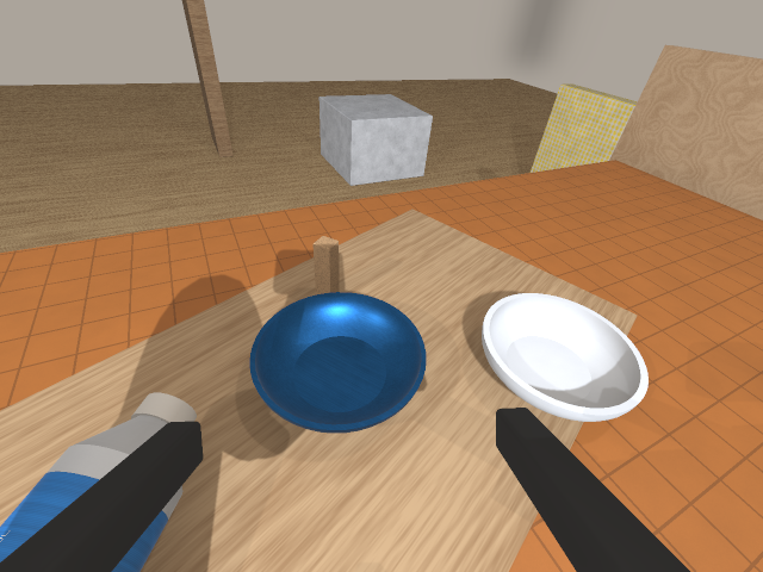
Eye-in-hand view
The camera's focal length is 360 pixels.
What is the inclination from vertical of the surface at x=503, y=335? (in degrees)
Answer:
56 deg
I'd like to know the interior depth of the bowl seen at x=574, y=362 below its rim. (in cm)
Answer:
2.7 centimetres
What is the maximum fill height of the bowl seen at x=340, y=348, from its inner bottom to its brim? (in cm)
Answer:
2.5 centimetres
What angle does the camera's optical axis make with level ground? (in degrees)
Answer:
39 deg
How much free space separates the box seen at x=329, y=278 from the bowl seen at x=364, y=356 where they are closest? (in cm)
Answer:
2.3 centimetres
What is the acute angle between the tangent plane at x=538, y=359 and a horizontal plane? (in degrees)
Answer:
0 deg
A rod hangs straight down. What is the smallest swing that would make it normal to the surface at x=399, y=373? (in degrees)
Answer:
37 deg
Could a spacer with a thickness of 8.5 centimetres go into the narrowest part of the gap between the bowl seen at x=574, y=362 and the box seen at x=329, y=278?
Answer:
Yes
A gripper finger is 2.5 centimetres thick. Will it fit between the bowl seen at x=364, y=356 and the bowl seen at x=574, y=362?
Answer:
Yes
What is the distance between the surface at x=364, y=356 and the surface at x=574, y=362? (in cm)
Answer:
17.3 centimetres
